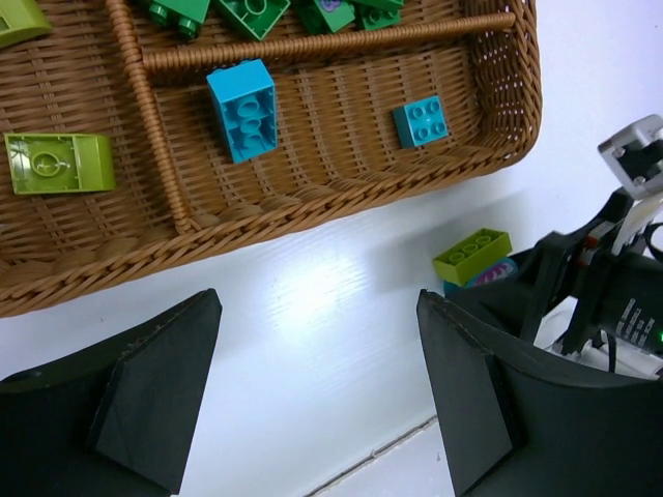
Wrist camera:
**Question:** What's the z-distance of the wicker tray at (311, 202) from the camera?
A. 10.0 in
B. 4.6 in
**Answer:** A. 10.0 in

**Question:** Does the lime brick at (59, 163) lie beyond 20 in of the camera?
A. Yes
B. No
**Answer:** B. No

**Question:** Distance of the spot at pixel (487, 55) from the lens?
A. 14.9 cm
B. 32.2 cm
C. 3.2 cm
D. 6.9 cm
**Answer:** B. 32.2 cm

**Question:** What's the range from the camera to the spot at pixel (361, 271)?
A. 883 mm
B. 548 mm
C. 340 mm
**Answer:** C. 340 mm

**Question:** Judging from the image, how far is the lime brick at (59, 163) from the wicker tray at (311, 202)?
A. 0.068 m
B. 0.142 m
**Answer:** B. 0.142 m

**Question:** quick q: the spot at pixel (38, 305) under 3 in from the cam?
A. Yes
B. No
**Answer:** B. No

